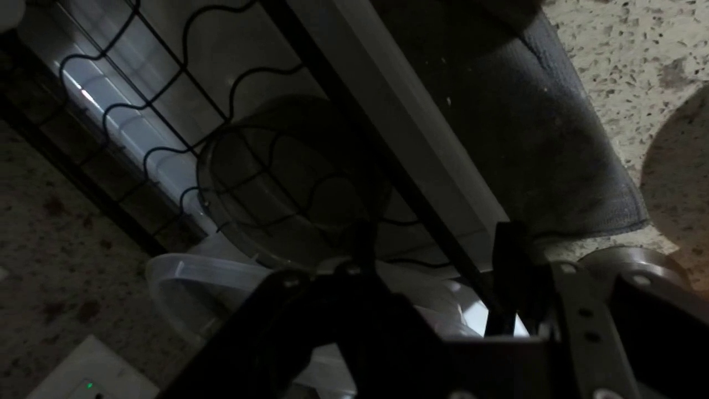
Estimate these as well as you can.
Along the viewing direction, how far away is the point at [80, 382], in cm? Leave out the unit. 27.8
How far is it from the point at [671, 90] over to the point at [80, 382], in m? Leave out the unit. 0.404
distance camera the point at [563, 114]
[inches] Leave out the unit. 9.0
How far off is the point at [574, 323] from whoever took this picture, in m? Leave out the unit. 0.092
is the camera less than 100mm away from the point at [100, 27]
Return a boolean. false
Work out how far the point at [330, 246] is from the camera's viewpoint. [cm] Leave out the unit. 27.7
